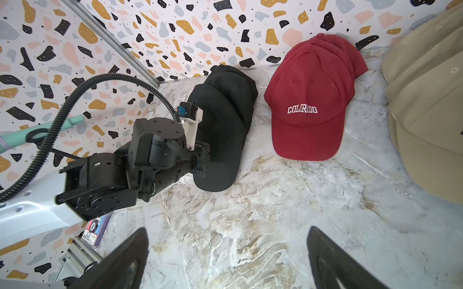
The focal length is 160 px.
**Which of the red cap @ <311, 91> or the black cap @ <225, 96> is nearest the gripper's fingertips?**
red cap

